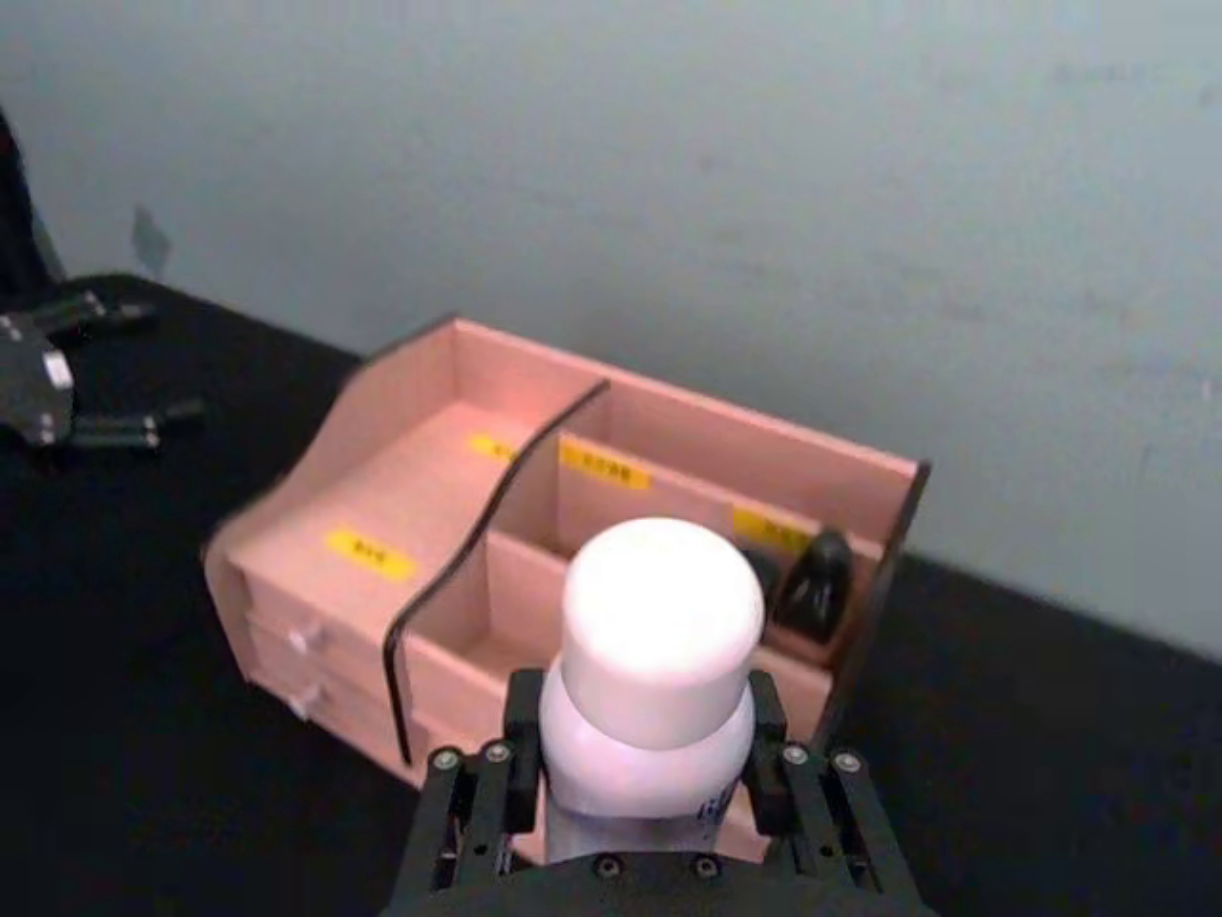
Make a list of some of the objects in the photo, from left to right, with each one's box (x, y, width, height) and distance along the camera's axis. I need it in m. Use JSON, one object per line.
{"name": "black object", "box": [0, 290, 202, 161], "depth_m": 0.365}
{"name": "pink desk organizer", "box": [204, 319, 724, 466], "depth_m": 0.337}
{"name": "black object", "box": [769, 529, 84, 115], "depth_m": 0.288}

